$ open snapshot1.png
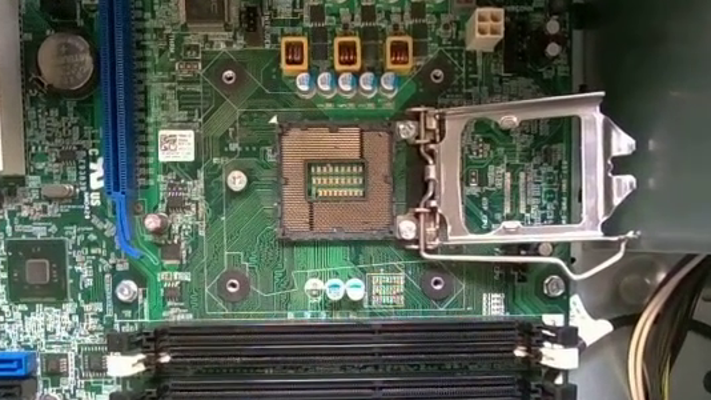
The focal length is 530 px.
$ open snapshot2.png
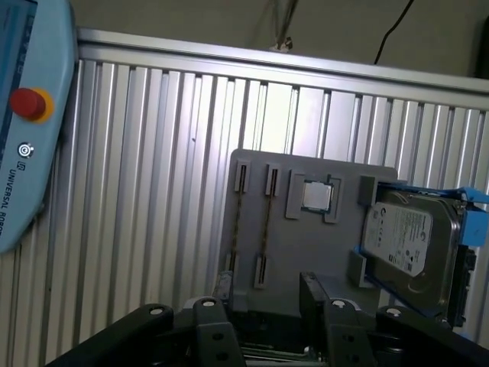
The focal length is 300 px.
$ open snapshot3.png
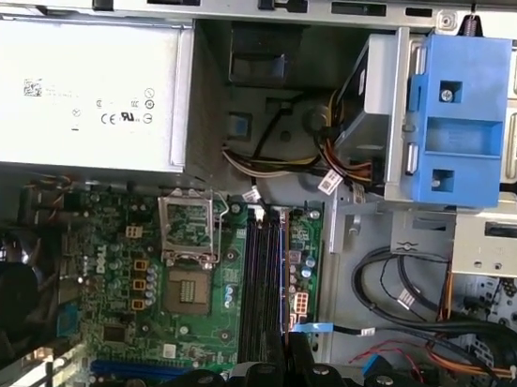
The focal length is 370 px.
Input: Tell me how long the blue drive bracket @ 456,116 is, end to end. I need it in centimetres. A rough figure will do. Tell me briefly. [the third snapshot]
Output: My estimate is 8 cm.
